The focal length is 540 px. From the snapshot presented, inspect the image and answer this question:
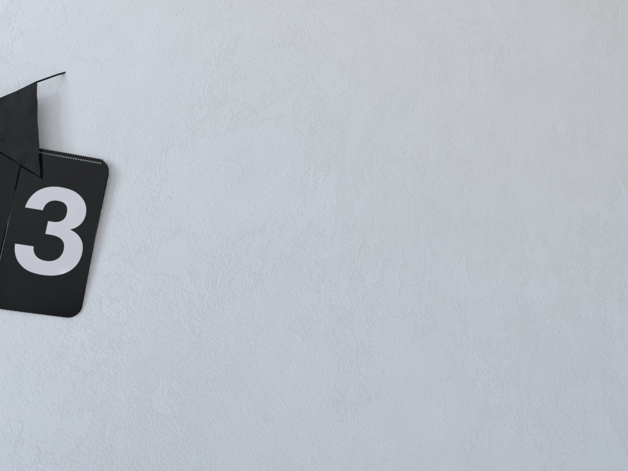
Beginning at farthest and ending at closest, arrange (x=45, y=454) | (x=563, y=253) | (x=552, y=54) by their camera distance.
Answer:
(x=552, y=54), (x=563, y=253), (x=45, y=454)

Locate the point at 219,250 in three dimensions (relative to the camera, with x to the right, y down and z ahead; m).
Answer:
(-0.19, 0.02, 1.07)

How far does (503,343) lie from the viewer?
1.17m

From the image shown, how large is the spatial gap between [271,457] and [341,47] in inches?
34.1

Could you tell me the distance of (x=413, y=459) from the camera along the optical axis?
109cm

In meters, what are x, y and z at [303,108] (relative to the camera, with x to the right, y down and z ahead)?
(-0.02, -0.28, 1.16)

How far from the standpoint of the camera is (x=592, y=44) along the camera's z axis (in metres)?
1.35

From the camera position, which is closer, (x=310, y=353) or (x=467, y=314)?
(x=310, y=353)

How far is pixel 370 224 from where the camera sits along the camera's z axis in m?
1.15

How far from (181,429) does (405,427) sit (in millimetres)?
440

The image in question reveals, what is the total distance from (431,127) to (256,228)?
46 cm

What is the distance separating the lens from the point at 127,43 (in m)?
1.10

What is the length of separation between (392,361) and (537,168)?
57 cm

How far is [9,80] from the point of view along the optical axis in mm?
1039

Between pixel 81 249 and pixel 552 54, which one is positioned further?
pixel 552 54

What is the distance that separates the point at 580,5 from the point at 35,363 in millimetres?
1473

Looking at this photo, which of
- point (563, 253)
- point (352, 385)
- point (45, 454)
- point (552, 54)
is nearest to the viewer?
point (45, 454)

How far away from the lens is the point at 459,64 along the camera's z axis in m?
1.26

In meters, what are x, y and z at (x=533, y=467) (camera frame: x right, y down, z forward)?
(0.46, 0.48, 1.14)

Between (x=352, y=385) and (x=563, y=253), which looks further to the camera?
(x=563, y=253)

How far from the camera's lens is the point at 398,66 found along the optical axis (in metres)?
1.23

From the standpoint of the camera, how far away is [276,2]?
1186 millimetres

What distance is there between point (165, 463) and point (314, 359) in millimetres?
333
